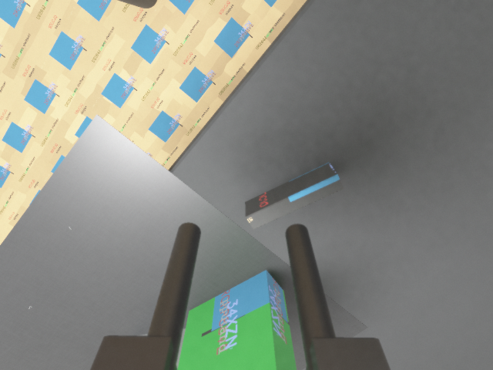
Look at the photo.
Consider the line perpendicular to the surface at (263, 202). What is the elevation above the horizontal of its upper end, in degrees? 0 deg
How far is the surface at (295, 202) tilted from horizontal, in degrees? 0 deg
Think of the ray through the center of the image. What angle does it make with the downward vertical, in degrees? 25 deg
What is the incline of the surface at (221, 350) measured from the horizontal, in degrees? 90 deg
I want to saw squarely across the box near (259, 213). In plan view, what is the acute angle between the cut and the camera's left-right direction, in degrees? 63 deg
